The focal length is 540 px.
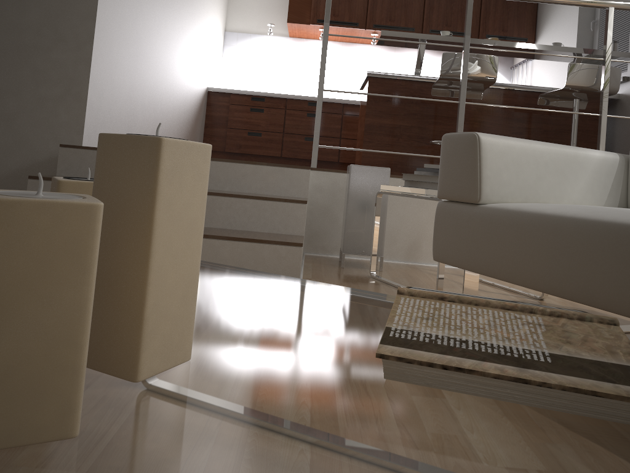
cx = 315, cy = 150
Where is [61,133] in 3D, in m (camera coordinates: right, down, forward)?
(-1.33, -0.09, 2.82)

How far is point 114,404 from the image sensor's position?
1.18 ft

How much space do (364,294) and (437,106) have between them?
11.5ft

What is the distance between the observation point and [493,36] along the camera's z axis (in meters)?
5.87

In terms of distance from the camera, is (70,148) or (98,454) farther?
(70,148)

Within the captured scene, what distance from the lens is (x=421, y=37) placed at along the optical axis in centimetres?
397

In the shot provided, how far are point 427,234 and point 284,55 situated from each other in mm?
4105

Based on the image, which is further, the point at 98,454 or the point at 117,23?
the point at 117,23

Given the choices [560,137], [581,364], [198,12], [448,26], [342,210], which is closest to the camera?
[581,364]

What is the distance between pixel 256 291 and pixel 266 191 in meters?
1.84

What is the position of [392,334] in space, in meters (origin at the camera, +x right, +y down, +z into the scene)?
(0.06, 0.15, 0.45)

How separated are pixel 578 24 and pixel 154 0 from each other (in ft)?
12.2

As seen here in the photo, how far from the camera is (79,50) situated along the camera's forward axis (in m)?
2.85

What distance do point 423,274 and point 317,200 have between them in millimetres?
666

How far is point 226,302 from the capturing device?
65cm

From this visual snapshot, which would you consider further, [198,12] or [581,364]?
[198,12]

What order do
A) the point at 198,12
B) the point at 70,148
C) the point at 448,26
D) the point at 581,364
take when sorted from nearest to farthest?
the point at 581,364 < the point at 70,148 < the point at 198,12 < the point at 448,26

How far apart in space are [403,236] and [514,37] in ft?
12.7

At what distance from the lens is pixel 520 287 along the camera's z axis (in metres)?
2.40

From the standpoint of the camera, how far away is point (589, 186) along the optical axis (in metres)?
1.67

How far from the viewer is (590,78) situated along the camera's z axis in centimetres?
352

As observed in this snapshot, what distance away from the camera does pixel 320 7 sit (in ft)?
19.2

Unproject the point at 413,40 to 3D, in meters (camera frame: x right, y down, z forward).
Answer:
(0.74, -0.82, 4.03)
